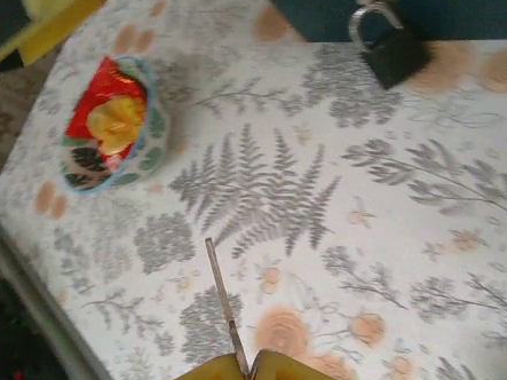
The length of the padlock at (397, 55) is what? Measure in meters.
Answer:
Roughly 0.049 meters
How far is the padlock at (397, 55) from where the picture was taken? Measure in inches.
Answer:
Roughly 10.3 inches
